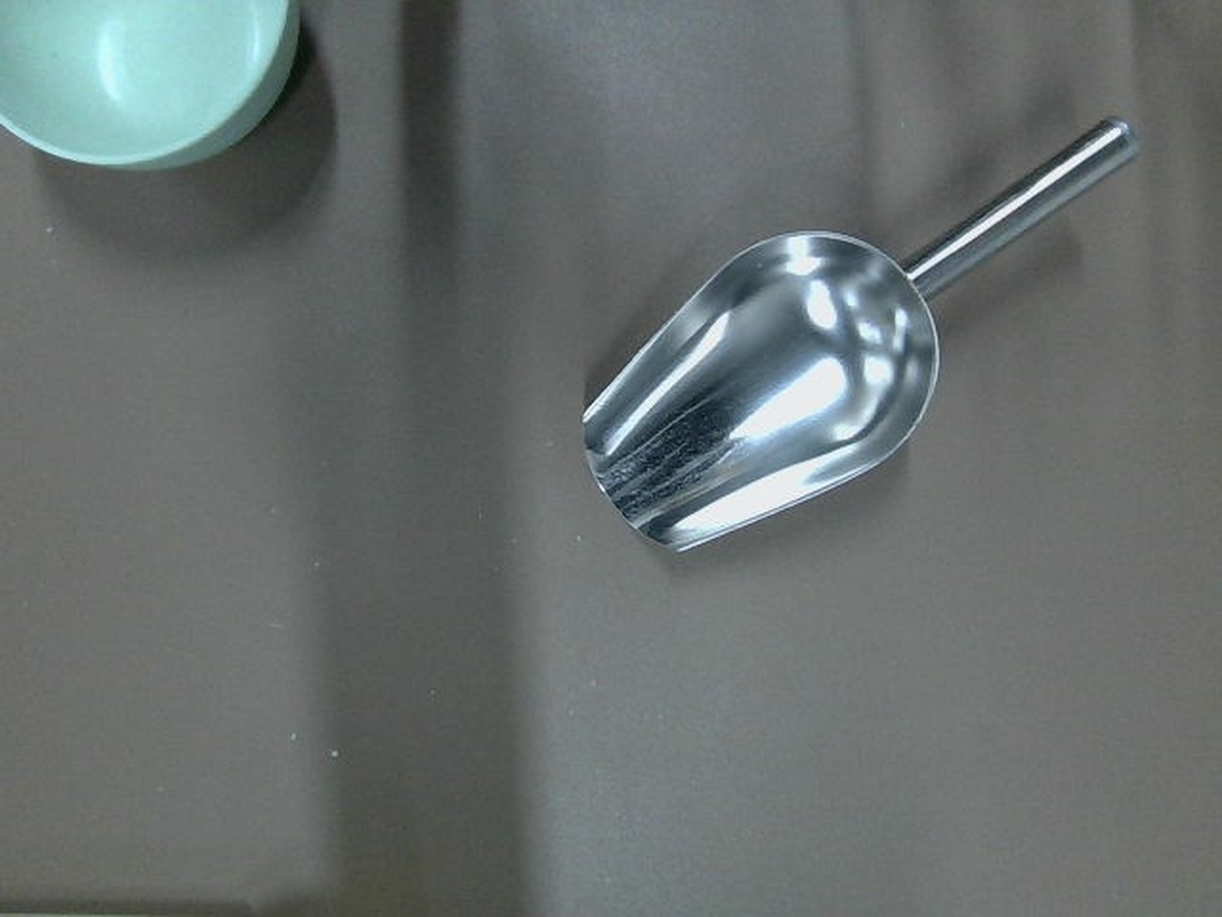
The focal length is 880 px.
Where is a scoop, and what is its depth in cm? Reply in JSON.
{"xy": [774, 394], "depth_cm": 36.0}
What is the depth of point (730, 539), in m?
0.38
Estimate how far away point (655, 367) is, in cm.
36.1
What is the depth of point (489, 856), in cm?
38.5
